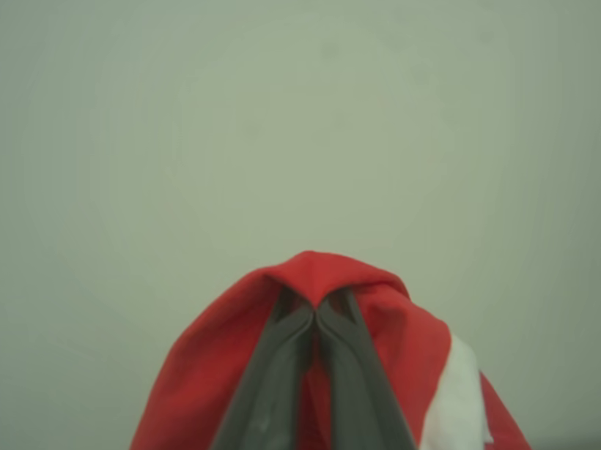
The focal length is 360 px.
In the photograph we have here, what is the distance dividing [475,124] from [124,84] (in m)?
0.490

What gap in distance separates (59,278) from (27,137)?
19.8 cm

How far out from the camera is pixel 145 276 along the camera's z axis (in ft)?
1.790

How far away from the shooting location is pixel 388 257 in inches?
21.12

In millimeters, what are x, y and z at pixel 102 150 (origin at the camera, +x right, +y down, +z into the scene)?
(-271, -102, 527)

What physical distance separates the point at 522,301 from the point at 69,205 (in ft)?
2.284

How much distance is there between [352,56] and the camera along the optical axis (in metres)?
0.511

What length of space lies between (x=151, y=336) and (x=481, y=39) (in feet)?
2.126

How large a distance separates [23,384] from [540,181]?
85.5 centimetres

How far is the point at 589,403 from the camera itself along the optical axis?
1.814 feet

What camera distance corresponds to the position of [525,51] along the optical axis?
50.8cm

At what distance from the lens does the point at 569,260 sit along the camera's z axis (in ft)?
1.755

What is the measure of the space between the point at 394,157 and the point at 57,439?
0.690 m

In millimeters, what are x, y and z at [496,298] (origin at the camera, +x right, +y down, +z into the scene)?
(312, 115, 541)

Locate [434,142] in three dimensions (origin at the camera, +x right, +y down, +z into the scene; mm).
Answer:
(195, -121, 523)

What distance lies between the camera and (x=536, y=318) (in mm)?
543

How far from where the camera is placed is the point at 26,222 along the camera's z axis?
21.13 inches

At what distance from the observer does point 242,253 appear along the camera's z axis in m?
0.542
